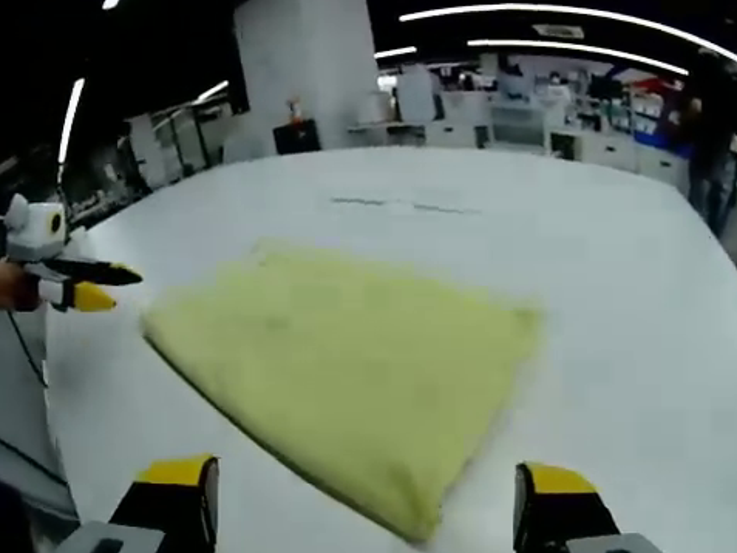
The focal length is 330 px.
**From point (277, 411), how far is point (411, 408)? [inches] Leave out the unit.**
3.4

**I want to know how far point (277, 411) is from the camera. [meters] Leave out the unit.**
0.196

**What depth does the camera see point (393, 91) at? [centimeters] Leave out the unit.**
251.9

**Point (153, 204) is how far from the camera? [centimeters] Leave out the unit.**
117.5

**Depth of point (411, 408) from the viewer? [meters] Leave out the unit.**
0.187

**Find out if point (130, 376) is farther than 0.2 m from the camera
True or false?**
true

